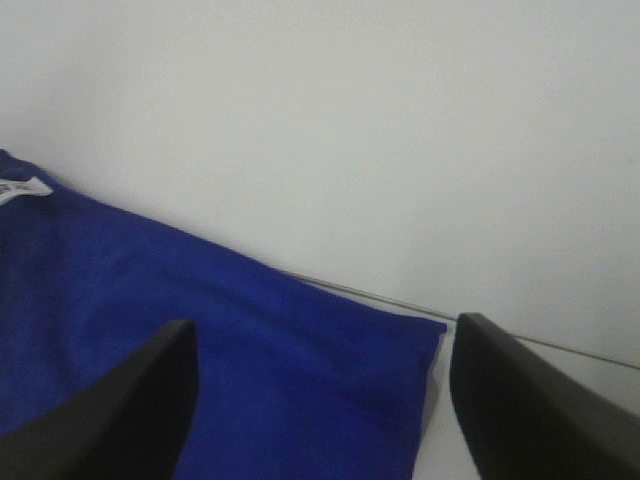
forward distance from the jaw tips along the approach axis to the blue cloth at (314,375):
13 centimetres.
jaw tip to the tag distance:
26 centimetres.
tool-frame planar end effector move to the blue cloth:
0 centimetres to the left, 10 centimetres down.
